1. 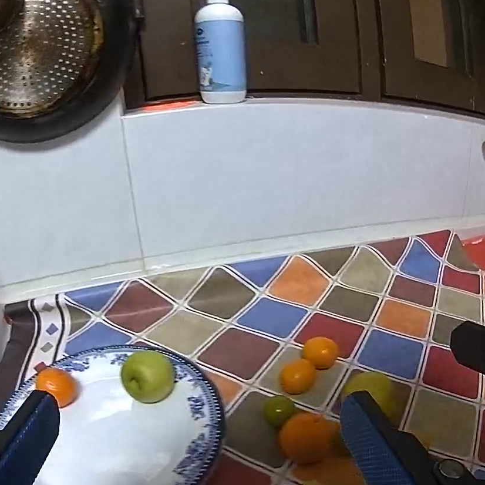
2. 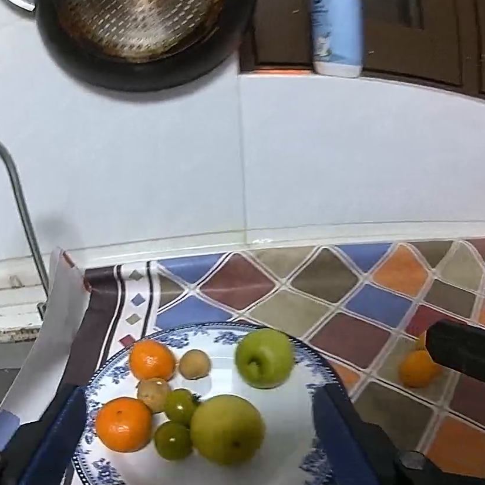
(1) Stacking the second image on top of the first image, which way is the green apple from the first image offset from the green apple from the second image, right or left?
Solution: Left.
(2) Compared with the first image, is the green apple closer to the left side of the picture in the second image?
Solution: No.
